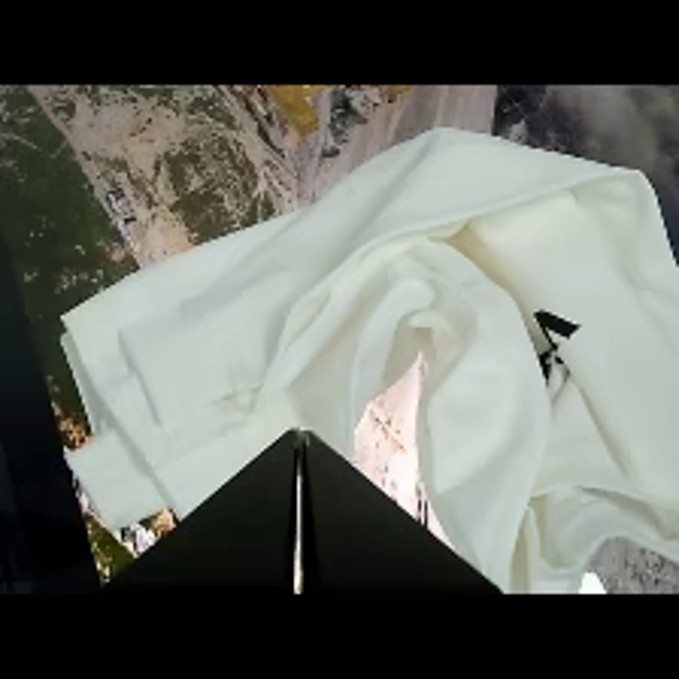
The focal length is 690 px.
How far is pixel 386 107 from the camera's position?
0.68 metres

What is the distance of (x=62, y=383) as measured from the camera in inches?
21.72

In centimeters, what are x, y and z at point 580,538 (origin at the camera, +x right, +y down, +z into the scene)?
(19.9, 11.3, 48.3)

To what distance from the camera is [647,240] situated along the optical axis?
1.968 feet

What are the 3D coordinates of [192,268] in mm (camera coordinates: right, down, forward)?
(-84, -88, 570)

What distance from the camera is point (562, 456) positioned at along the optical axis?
0.51 metres

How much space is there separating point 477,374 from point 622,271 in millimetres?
172

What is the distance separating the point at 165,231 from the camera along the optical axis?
2.018ft

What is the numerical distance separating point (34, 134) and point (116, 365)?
0.29 m

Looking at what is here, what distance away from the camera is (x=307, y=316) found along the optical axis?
1.719ft

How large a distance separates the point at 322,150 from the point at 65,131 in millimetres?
250

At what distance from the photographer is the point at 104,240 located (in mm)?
613

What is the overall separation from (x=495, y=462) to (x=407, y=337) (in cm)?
11.6

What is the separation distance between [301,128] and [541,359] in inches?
12.31

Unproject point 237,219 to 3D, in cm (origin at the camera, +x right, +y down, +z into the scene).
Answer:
(-5.0, -13.9, 62.0)

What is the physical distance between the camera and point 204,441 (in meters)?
0.51

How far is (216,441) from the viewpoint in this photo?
507mm

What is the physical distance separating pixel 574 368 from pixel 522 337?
51 mm
